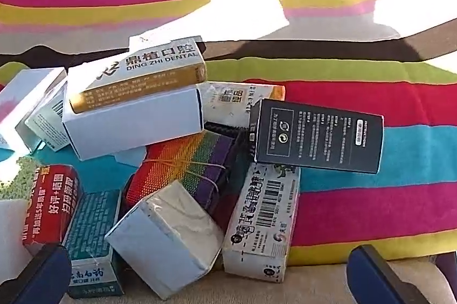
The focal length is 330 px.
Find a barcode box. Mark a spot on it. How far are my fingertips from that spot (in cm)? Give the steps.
Where the fingertips would meet: at (210, 240), depth ≈ 12.9 cm
Barcode box: at (263, 223), depth ≈ 17.2 cm
Forward = object depth - fingertip depth = 17.2 - 12.9 = 4.3 cm
Right of the fingertips ≈ 2.9 cm
Down from the fingertips ≈ 0.3 cm
Straight-line distance = sqrt(forward^2 + right^2 + down^2) = sqrt(4.3^2 + 2.9^2 + 0.3^2) = 5.2 cm
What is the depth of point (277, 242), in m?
0.16
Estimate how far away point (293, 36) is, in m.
0.36
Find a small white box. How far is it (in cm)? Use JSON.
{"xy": [168, 241], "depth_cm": 14.2}
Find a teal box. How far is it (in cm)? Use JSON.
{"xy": [92, 241], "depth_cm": 15.6}
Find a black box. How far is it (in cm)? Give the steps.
Location: (318, 137)
Edges: (312, 168), (319, 106)
Size in pixels = sqrt((319 - 312)^2 + (168 - 106)^2) = 62 px
Actual size ≈ 3.7 cm
Distance from the camera = focal length * actual size / size in pixels = 330 * 3.7 / 62 = 19.7 cm
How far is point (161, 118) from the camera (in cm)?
19.4
